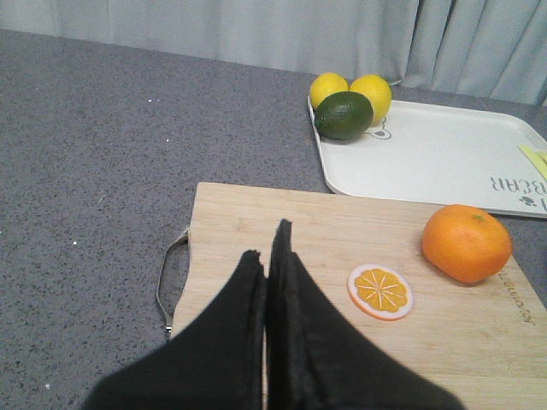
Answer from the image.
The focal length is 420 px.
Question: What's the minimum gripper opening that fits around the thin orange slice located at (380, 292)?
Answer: 5.7 cm.

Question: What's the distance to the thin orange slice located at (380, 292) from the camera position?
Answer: 36.3 cm.

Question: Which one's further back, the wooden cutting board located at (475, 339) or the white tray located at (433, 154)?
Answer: The white tray.

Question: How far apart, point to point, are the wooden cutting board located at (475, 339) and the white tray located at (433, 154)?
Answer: 30.7 cm.

